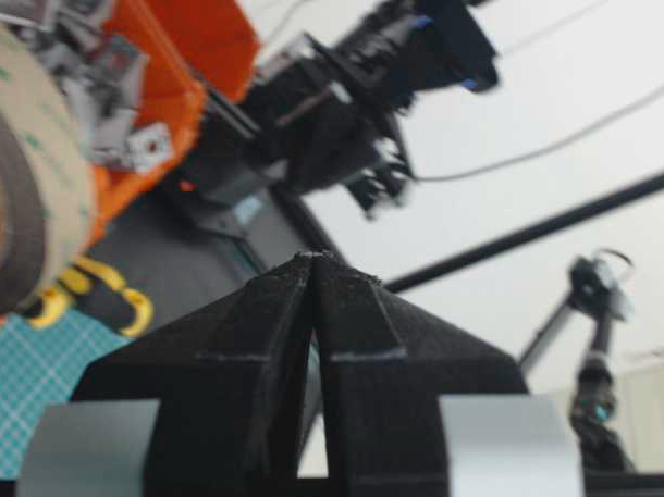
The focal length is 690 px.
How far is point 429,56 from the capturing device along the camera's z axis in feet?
1.71

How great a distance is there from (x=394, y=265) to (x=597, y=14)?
0.84m

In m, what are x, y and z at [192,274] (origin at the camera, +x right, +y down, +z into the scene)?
(-0.153, 0.029, 0.755)

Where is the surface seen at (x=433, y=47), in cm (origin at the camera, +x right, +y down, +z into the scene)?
(7.6, -15.1, 51.6)

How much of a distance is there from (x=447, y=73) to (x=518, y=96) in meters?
1.15

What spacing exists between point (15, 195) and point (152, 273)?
503 millimetres

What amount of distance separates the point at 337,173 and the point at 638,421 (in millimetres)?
2076

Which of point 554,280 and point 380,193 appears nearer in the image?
point 380,193

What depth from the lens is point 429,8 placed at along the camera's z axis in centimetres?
52.1

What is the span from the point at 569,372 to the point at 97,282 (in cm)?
204.5

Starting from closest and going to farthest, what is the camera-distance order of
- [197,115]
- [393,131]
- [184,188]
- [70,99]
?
1. [70,99]
2. [197,115]
3. [393,131]
4. [184,188]

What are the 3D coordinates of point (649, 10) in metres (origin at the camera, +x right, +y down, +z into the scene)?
(0.655, -0.492, 1.420)

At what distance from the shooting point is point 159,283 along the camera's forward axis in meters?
0.71

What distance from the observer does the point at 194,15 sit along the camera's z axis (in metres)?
0.44

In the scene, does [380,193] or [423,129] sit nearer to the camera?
[380,193]

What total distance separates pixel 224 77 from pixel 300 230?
1.732 ft

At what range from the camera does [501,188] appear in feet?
5.78

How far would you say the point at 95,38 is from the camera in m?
0.33

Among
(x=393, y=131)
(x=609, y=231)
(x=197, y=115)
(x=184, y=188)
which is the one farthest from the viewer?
(x=609, y=231)

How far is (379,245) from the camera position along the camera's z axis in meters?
1.93

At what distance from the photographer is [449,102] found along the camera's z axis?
1.64 metres

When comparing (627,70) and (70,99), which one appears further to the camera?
(627,70)

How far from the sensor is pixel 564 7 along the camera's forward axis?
4.727 ft
